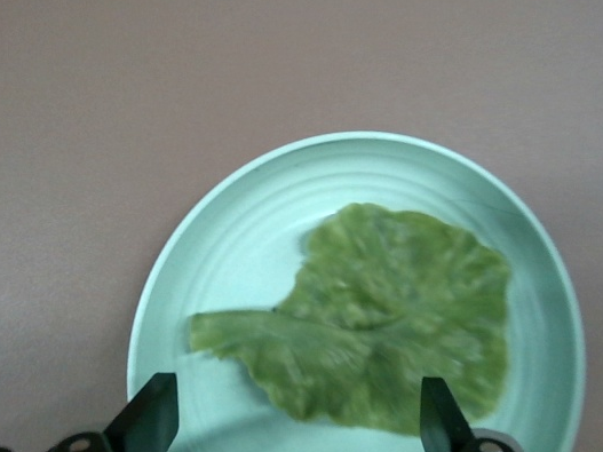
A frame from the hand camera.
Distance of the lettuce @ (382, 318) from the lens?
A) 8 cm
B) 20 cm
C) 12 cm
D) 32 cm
B
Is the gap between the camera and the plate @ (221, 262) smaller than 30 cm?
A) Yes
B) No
A
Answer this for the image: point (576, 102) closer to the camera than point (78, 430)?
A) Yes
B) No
B
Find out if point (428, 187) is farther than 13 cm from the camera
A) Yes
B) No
A
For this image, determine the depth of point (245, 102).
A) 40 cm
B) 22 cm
B
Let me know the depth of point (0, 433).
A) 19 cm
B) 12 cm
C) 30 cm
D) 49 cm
A
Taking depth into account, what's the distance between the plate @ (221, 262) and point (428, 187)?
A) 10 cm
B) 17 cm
A
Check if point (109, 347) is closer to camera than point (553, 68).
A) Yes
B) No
A
